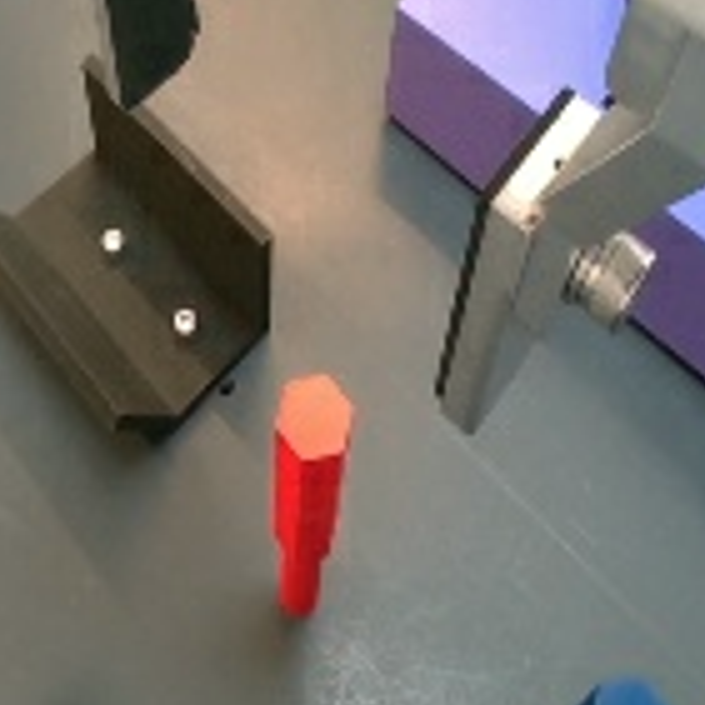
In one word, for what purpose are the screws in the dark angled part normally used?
Fastening

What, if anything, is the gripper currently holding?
Nothing

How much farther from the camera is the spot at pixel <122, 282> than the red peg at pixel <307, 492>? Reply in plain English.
Approximately 12.5 cm.

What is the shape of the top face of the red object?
The top face of the red object is hexagonal.

